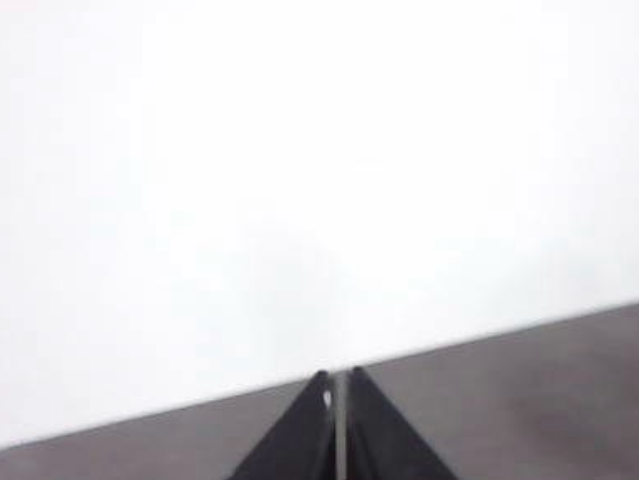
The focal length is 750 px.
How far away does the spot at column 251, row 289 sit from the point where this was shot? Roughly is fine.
About 0.81 meters
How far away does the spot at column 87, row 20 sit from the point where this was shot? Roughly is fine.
About 0.72 meters
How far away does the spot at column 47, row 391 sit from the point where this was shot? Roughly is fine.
About 0.82 meters
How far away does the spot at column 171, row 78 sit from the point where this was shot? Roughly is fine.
About 0.73 meters
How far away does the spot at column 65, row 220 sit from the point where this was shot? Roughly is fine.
About 0.76 meters
